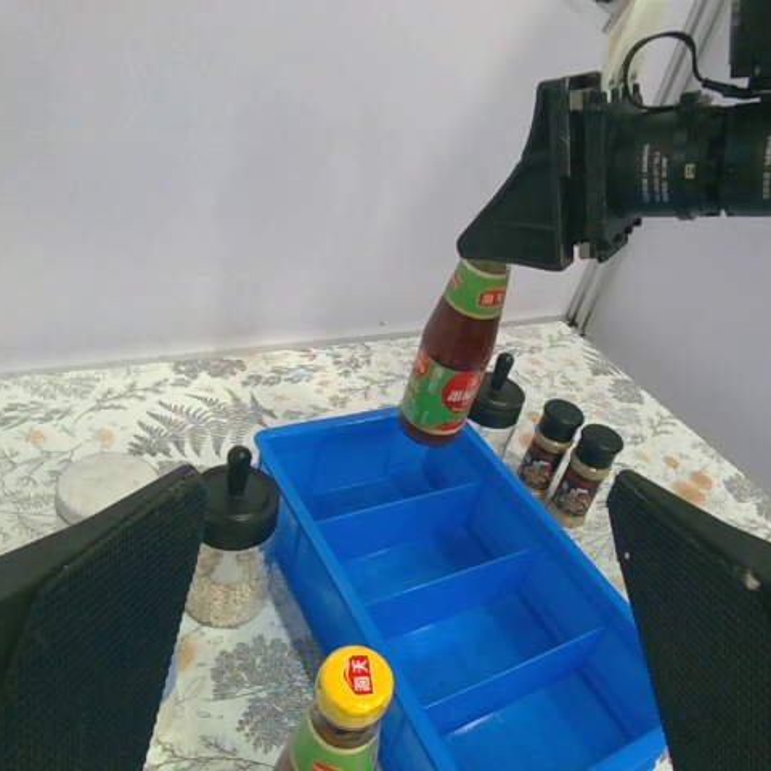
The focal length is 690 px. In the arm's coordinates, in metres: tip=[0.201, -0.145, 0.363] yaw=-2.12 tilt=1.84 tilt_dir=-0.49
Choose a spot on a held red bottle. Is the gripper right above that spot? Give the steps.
Held red bottle: pixel (448, 355)
Spot straight below the gripper: below the picture
Error right in the picture ≈ 0.055 m
Error up in the picture ≈ 0.307 m
Picture right, in the arm's axes = (cos(yaw), sin(yaw)) = (cos(-2.12), sin(-2.12)) = (-0.522, -0.853)
Picture up, in the arm's axes = (-sin(yaw), cos(yaw)) = (0.853, -0.522)
Move = error right × picture right + error up × picture up = 0.055 × (-0.522, -0.853) + 0.307 × (0.853, -0.522) = (0.233, -0.207) m
New position = tip + move = (0.201, -0.145) + (0.233, -0.207) = (0.434, -0.352) m
Distance to move = √(0.233² + (-0.207)²) = 0.312 m
Lined up (within 0.02 m)? 0.312 ≥ 0.02, so no
